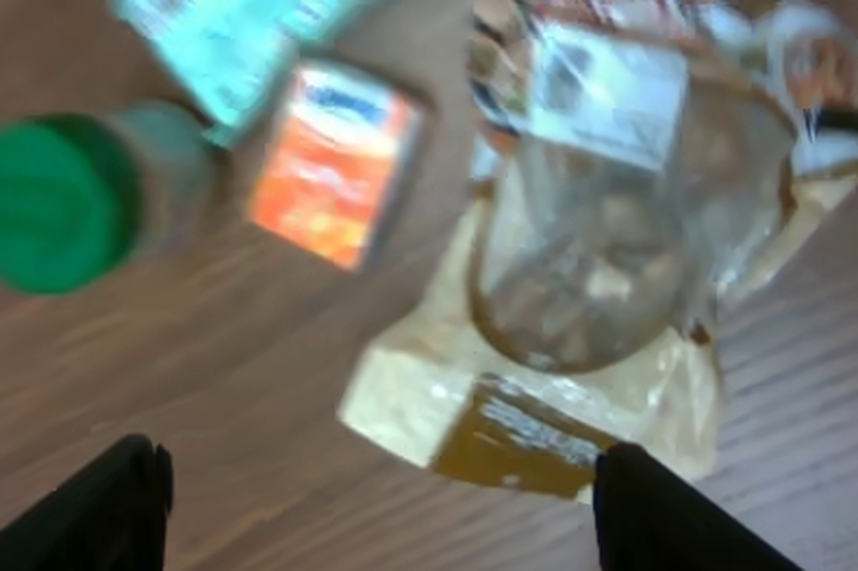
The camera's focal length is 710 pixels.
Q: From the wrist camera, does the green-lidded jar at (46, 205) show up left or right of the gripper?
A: left
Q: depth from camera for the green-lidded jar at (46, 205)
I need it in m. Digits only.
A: 0.254
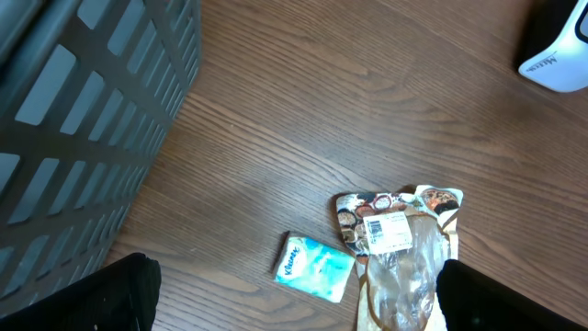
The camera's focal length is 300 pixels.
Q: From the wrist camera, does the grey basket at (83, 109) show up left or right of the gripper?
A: left
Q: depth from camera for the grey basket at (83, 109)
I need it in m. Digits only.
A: 0.130
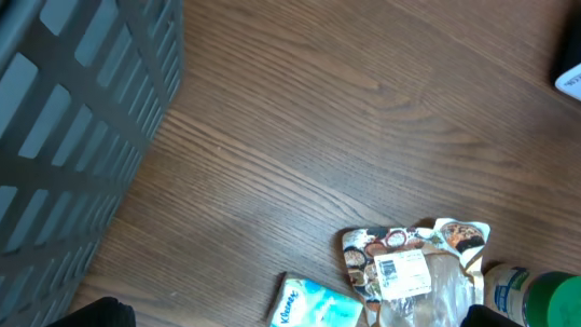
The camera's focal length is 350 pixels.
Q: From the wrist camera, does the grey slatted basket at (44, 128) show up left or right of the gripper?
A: left
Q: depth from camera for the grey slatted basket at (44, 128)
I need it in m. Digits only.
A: 0.128
